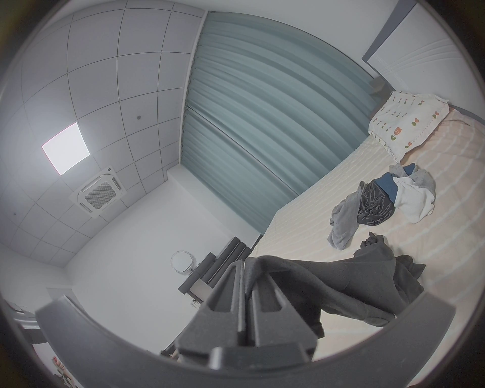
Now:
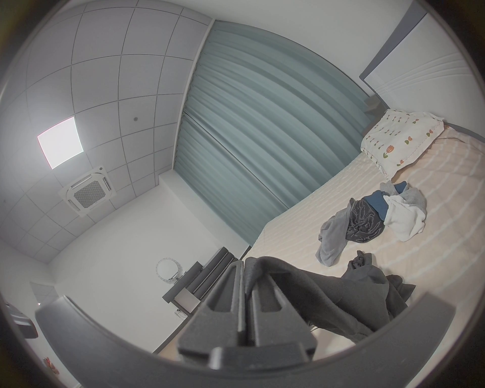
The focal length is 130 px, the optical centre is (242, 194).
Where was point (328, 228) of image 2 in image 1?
[339, 212]
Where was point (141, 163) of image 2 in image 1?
[148, 160]
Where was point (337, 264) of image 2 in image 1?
[349, 247]
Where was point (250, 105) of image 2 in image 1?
[253, 94]
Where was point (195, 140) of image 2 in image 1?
[200, 133]
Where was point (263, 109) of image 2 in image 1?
[266, 96]
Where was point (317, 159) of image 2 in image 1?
[324, 144]
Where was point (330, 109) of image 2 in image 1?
[335, 92]
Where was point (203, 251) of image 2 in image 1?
[216, 242]
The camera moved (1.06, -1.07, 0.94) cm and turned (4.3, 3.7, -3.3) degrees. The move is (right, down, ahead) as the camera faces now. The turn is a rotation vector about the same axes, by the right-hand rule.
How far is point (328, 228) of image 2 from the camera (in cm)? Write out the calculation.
Same point in image 1: (339, 212)
Lens distortion: too large to triangulate
Estimated depth ~ 50.0 cm
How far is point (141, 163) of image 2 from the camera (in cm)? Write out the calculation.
Same point in image 1: (148, 160)
Lens distortion: too large to triangulate
Estimated depth ~ 221.4 cm
